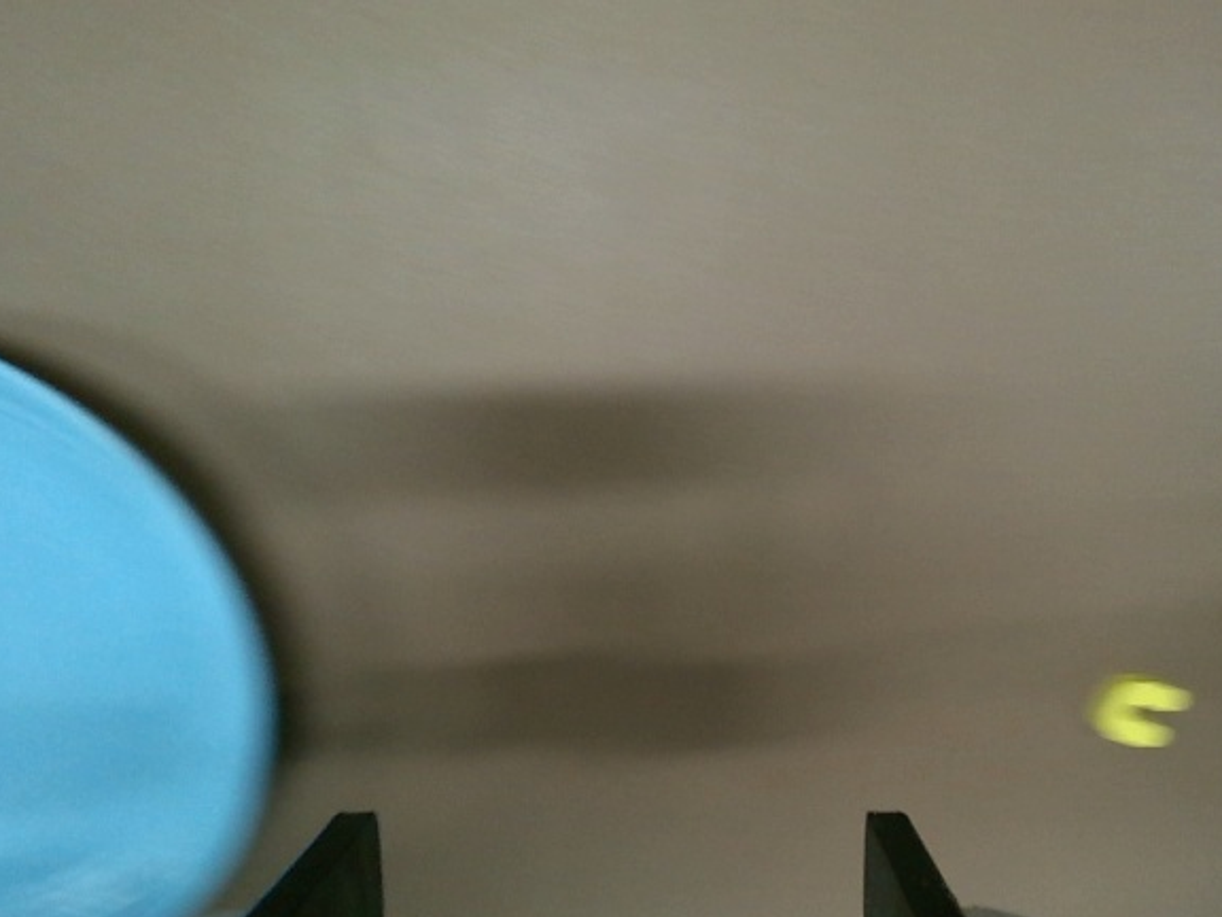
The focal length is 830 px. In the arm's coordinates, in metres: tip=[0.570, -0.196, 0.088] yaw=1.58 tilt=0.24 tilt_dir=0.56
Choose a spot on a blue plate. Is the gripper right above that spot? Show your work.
Blue plate: at (130, 663)
Where the gripper would land: (604, 633)
Gap right in the image ~ -0.134 m
Gap up in the image ~ 0.004 m
Image right, in the arm's axes = (cos(yaw), sin(yaw)) = (cos(1.58), sin(1.58)) = (-0.009, 1.000)
Image up, in the arm's axes = (-sin(yaw), cos(yaw)) = (-1.000, -0.009)
Move = gap right * image right + gap up * image up = -0.134 * (-0.009, 1.000) + 0.004 * (-1.000, -0.009) = (-0.003, -0.134) m
Target = tip + move = (0.570, -0.196) + (-0.003, -0.134) = (0.567, -0.330) m
Distance to move = sqrt((-0.003)**2 + (-0.134)**2) = 0.134 m
Lined up (within 0.02 m)? 0.134 >= 0.02, so no
